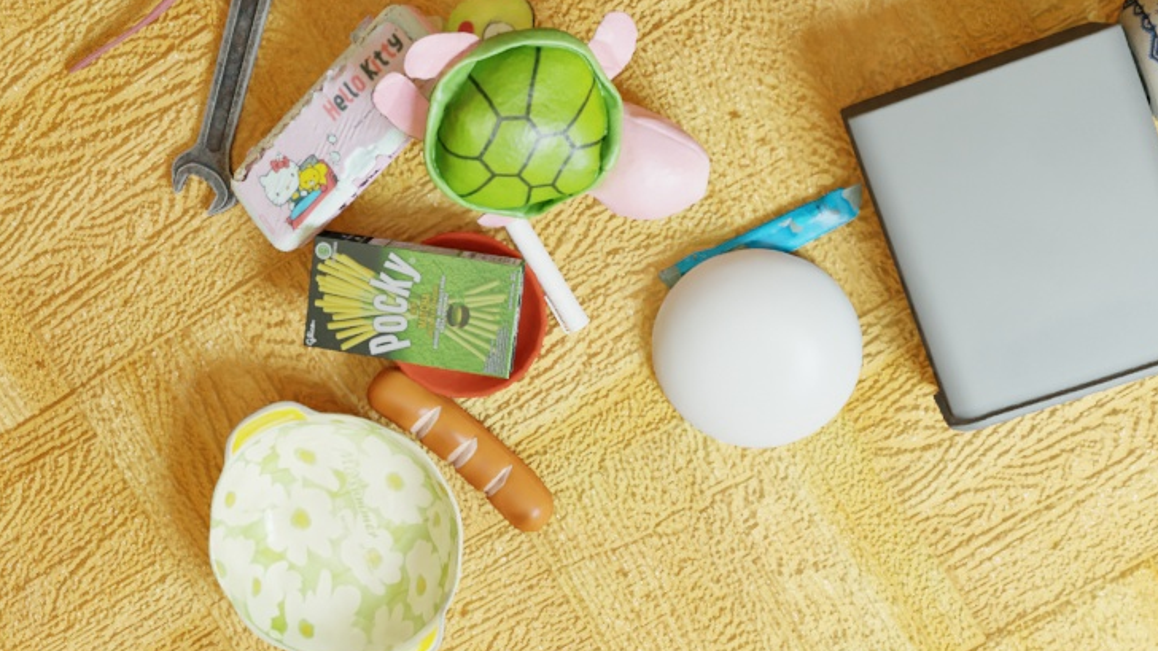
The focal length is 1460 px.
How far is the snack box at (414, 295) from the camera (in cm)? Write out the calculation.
Edge pixels: (308, 289), (517, 320)
Real size across the line of sight ≈ 14.9 cm
Size in pixels = sqrt((517 - 308)^2 + (320 - 289)^2) = 211 px
Distance = focal length * real size / size in pixels = 1460 * 14.9 / 211 = 103.1 cm
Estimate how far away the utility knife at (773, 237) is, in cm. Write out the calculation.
Edge pixels: (666, 286), (861, 199)
Real size across the line of sight ≈ 15.2 cm
Size in pixels = sqrt((861 - 666)^2 + (286 - 199)^2) = 214 px
Distance = focal length * real size / size in pixels = 1460 * 15.2 / 214 = 103.7 cm
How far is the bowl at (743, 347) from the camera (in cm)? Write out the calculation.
Edge pixels: (650, 347), (863, 347)
Real size across the line of sight ≈ 15.0 cm
Size in pixels = 863 - 650 = 213 px
Distance = focal length * real size / size in pixels = 1460 * 15.0 / 213 = 102.8 cm
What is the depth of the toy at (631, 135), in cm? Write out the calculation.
Edge pixels: (375, 90), (705, 190)
Real size across the line of sight ≈ 23.2 cm
Size in pixels = sqrt((705 - 375)^2 + (190 - 90)^2) = 345 px
Distance = focal length * real size / size in pixels = 1460 * 23.2 / 345 = 98.2 cm
